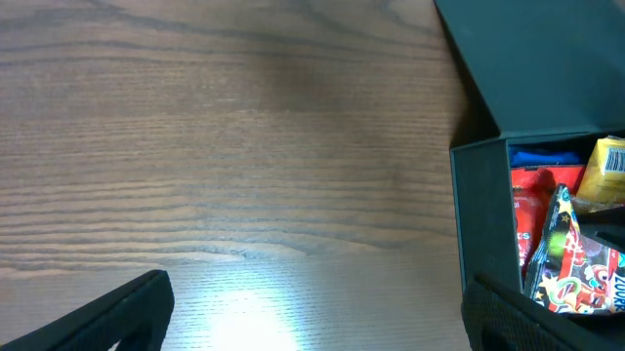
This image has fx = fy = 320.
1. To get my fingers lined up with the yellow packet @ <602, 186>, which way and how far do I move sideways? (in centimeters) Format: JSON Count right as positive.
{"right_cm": 25.0}
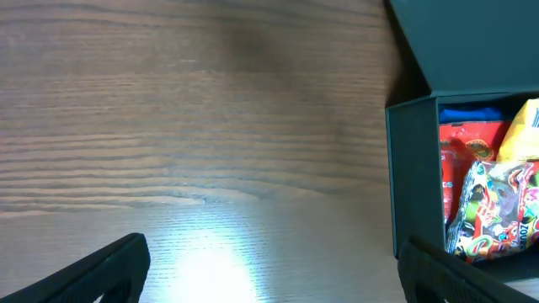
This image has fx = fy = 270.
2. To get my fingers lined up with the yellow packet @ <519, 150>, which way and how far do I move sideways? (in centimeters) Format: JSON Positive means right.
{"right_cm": 24.8}
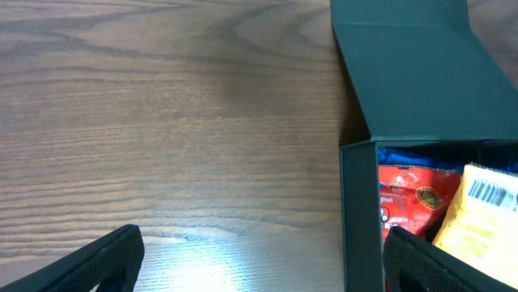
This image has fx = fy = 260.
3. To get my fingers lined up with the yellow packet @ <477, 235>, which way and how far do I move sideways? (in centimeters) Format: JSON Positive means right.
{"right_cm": 22.5}
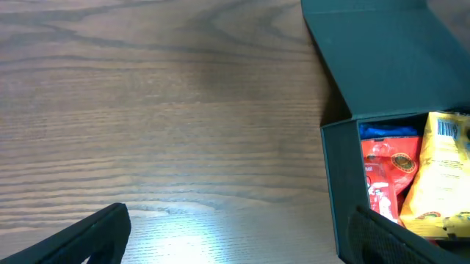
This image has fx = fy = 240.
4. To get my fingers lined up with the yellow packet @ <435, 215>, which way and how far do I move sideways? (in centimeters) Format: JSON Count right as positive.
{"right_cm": 24.1}
